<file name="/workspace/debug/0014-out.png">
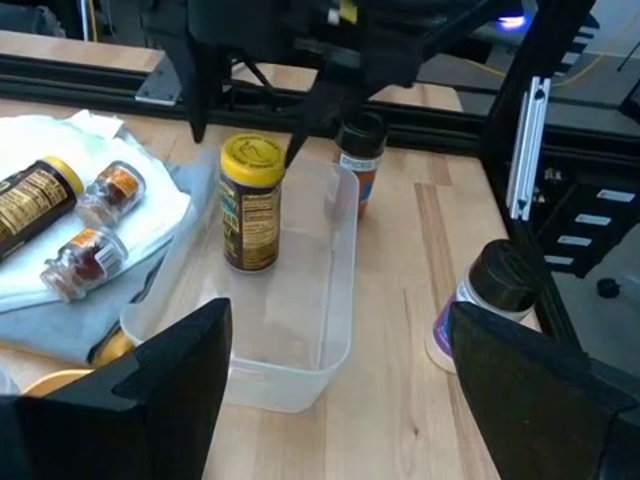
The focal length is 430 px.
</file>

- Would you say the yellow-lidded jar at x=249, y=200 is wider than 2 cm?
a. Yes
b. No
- a
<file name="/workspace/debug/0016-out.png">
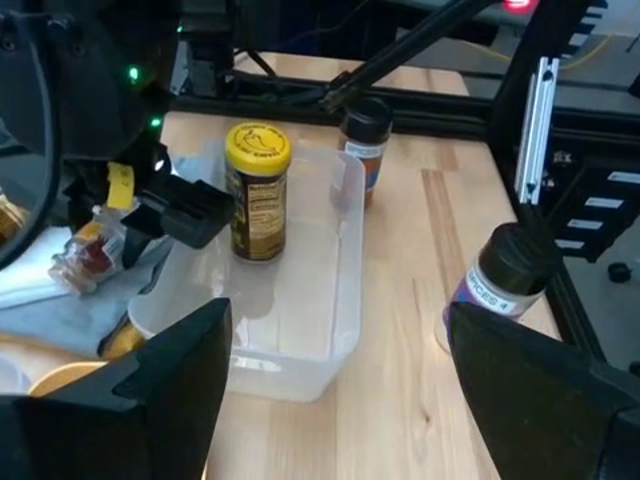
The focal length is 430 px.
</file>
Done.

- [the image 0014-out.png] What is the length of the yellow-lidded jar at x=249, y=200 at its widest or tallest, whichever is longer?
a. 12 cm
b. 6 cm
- a
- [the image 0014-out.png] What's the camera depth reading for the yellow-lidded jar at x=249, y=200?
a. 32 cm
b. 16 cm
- a
